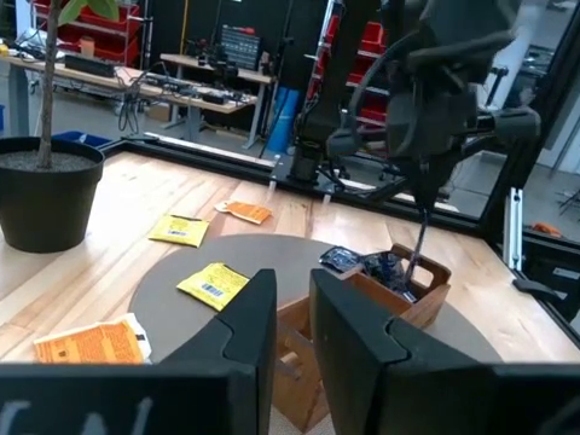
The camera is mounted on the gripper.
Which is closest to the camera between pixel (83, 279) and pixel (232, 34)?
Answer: pixel (83, 279)
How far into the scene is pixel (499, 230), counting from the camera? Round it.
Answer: 0.74 m
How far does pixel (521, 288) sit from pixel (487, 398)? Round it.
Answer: 0.64 m
